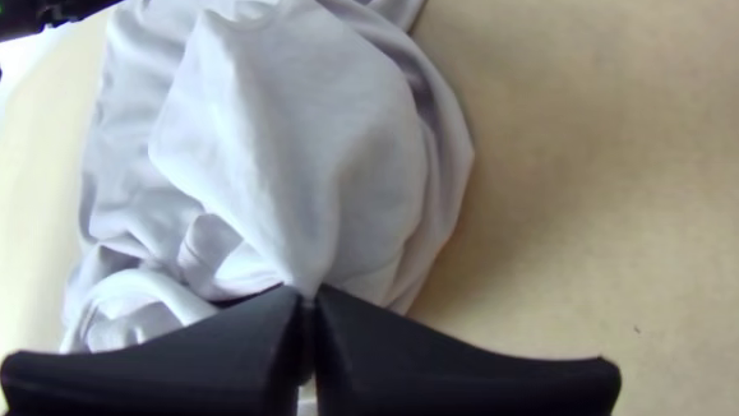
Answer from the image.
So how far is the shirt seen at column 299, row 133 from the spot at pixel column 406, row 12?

About 15.0 cm.

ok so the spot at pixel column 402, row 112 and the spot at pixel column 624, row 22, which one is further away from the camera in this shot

The spot at pixel column 624, row 22.

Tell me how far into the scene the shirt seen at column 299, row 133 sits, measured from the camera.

About 13.0 cm.

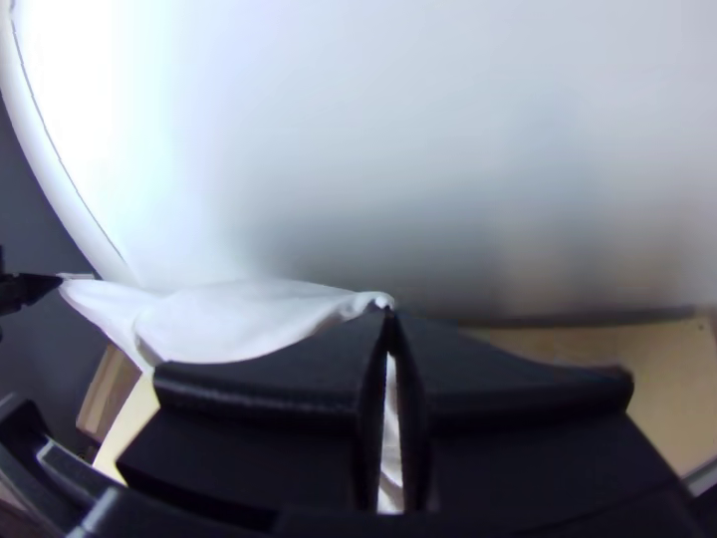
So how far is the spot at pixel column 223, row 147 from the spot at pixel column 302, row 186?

About 13.8 cm.

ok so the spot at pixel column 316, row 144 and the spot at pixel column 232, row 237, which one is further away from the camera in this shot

The spot at pixel column 232, row 237.

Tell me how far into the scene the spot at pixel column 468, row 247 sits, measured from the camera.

About 46.9 cm.

